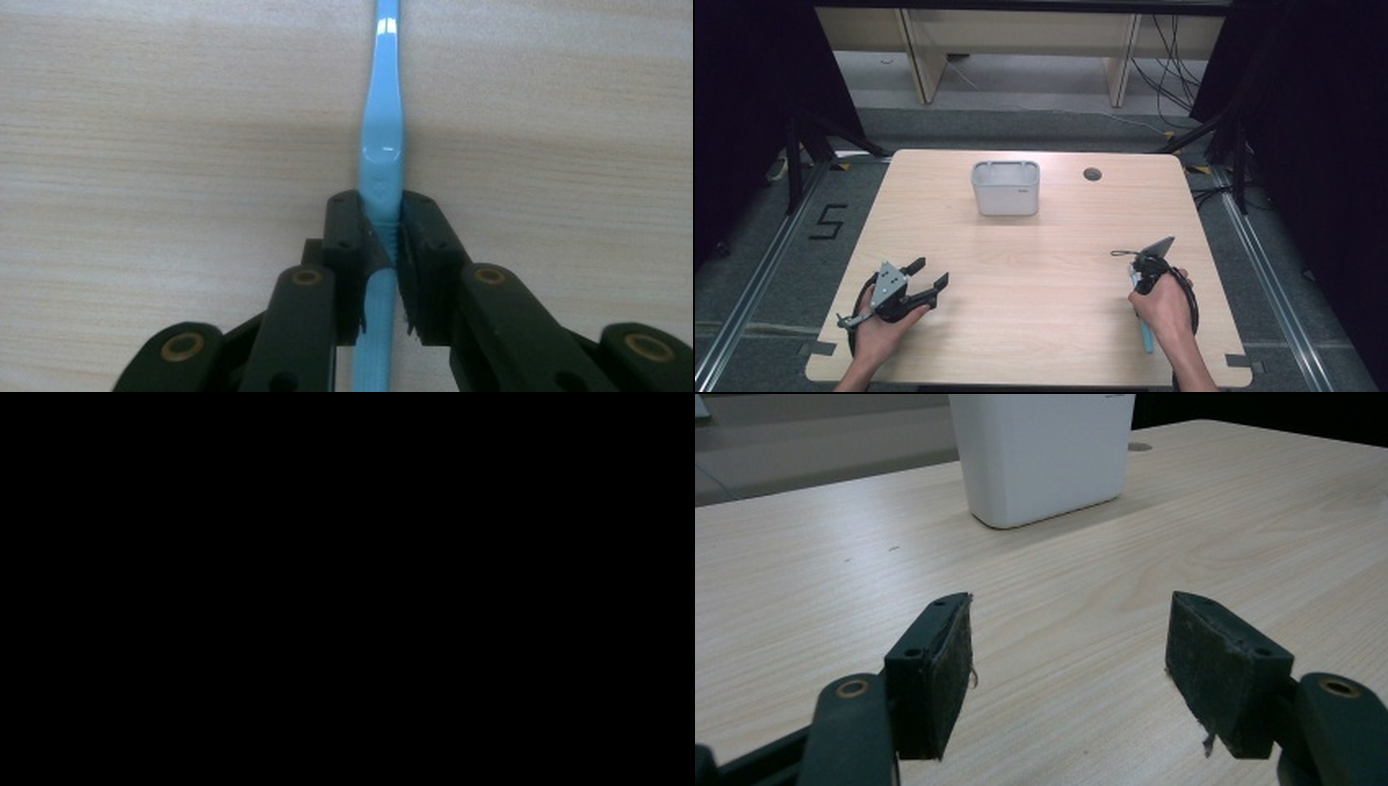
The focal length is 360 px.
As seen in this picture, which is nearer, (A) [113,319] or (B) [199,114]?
(B) [199,114]

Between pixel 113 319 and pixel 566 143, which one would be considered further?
pixel 113 319

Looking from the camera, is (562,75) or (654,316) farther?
(654,316)

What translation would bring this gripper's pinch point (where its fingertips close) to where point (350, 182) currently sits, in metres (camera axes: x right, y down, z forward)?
(-0.007, -0.011, -0.007)

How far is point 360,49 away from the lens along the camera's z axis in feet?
0.339

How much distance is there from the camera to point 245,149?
11.3 cm

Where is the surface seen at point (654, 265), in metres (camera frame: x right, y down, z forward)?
(0.104, 0.023, 0.119)

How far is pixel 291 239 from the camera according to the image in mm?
121

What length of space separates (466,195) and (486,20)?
0.169 ft

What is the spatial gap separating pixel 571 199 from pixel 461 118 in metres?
0.045

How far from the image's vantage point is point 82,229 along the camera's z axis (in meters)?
0.122

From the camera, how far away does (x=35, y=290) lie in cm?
13.0

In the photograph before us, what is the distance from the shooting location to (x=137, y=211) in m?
0.120

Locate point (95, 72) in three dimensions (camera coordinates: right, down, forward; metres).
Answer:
(-0.077, -0.038, 0.108)

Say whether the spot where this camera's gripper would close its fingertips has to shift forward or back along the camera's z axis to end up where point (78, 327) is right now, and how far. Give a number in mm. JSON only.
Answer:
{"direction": "forward", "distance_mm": 21}

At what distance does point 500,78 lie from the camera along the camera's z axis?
104mm

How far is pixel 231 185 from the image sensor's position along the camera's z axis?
116 mm

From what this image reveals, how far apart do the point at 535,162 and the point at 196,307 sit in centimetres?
12.6

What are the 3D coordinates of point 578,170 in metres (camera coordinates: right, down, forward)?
(0.073, -0.008, 0.111)

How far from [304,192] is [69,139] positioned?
7.8 centimetres

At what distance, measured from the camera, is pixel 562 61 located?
10.2 cm

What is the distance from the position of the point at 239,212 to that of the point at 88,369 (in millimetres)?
93

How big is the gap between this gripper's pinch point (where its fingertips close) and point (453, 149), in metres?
0.032

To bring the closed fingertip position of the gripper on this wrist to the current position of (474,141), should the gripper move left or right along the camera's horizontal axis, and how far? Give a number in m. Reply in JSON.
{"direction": "right", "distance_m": 0.031}

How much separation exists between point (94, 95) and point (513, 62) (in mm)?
128
